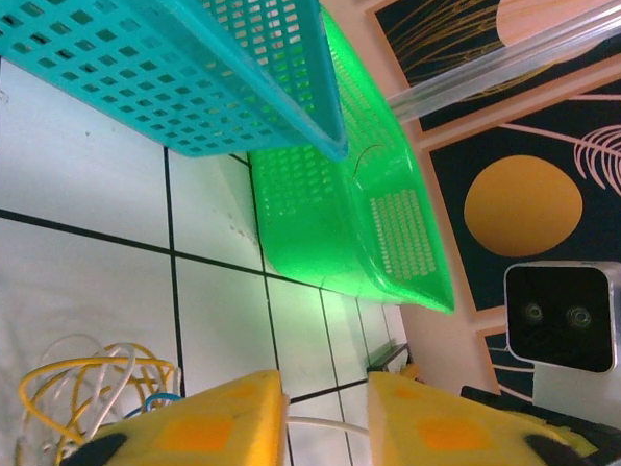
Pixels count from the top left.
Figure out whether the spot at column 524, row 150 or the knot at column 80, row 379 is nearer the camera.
the knot at column 80, row 379

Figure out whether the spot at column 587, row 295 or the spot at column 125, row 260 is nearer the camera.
the spot at column 587, row 295

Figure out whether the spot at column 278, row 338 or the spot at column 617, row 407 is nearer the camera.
the spot at column 617, row 407

